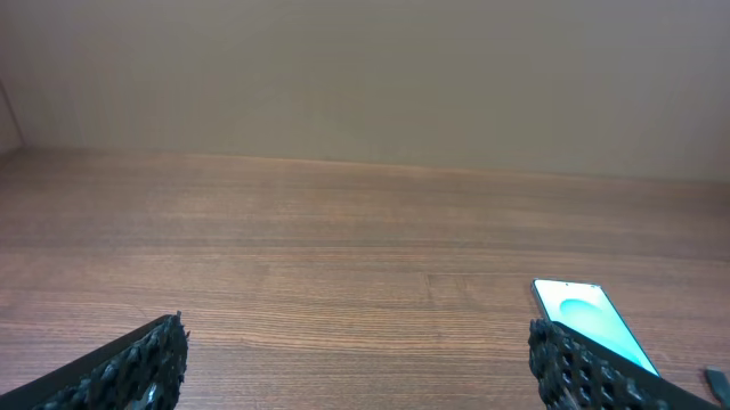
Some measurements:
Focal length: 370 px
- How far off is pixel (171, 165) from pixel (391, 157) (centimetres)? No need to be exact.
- 35 cm
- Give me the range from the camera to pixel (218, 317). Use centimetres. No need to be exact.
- 32 cm
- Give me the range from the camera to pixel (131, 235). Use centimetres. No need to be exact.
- 41 cm
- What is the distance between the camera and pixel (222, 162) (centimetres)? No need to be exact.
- 60 cm
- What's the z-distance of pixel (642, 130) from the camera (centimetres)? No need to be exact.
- 61 cm
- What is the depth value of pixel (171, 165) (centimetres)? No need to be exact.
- 57 cm
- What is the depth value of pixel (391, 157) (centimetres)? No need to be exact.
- 63 cm
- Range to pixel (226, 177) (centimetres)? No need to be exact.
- 55 cm
